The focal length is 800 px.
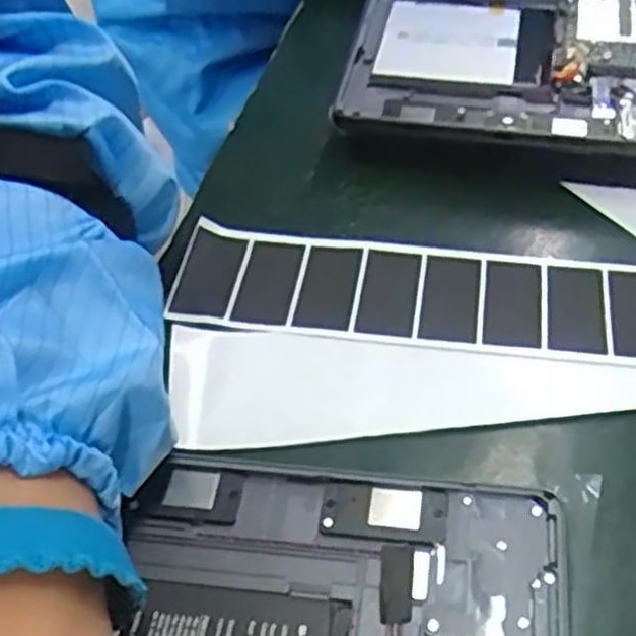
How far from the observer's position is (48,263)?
0.238 metres

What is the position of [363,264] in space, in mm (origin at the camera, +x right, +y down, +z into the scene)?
(21, -24, 369)

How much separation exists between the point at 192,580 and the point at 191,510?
23 mm

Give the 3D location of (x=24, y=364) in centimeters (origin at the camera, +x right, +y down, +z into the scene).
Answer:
(-7.7, 1.3, 21.7)

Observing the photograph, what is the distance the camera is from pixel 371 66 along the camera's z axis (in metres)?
0.422

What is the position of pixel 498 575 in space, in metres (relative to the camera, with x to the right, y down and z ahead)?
(0.055, 0.079, 0.237)

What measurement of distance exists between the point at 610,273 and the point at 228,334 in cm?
17.1

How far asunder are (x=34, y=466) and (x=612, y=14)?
1.287 ft

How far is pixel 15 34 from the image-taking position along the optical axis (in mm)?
289

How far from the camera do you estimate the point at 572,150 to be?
37.7 centimetres

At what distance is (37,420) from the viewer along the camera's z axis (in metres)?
0.213

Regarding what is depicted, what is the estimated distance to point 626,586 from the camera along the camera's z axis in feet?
0.849

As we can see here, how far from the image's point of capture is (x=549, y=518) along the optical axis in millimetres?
245

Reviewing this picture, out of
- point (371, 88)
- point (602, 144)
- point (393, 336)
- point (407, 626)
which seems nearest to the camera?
point (407, 626)

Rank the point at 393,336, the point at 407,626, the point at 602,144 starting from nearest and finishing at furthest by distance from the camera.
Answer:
1. the point at 407,626
2. the point at 393,336
3. the point at 602,144

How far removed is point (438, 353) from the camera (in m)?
0.334

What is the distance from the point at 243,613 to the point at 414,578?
0.053m

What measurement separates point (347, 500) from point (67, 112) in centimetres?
16.0

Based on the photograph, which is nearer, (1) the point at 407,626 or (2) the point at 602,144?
(1) the point at 407,626

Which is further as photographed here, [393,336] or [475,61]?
[475,61]

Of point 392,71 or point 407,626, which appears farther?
point 392,71

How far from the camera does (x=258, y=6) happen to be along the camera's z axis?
0.799 meters

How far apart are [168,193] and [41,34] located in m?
0.069
